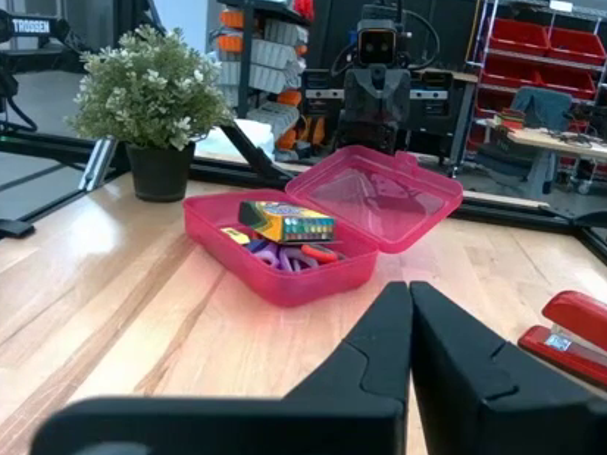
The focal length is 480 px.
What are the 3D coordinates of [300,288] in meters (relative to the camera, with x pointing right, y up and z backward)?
(-0.001, -0.055, -0.437)

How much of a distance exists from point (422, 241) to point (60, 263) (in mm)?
422

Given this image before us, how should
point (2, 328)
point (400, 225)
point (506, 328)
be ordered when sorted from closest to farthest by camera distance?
point (2, 328) < point (506, 328) < point (400, 225)

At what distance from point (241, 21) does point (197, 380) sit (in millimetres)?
2566

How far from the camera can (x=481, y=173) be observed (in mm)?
3524

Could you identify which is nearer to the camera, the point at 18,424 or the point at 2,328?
the point at 18,424

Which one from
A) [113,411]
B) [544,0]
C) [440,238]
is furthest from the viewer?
[544,0]

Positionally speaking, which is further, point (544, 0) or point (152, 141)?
point (544, 0)

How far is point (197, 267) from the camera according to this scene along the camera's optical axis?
0.50m

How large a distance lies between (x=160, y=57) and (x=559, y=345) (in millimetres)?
524

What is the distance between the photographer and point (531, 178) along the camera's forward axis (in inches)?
105.48

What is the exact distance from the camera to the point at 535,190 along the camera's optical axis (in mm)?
2679

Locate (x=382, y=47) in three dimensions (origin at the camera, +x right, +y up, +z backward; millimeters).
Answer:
(96, 216, -559)

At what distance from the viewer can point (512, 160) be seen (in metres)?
2.97

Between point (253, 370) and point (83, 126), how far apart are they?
38.9 cm

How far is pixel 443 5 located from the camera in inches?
150.69

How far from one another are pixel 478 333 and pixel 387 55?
1.781ft

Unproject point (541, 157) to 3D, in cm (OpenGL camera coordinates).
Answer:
(137.8, 40.4, -260.6)

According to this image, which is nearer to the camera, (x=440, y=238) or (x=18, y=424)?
(x=18, y=424)

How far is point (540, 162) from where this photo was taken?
2.62 meters

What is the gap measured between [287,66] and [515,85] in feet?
6.29

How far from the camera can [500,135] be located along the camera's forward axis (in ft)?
9.09

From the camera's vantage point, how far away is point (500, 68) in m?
3.68
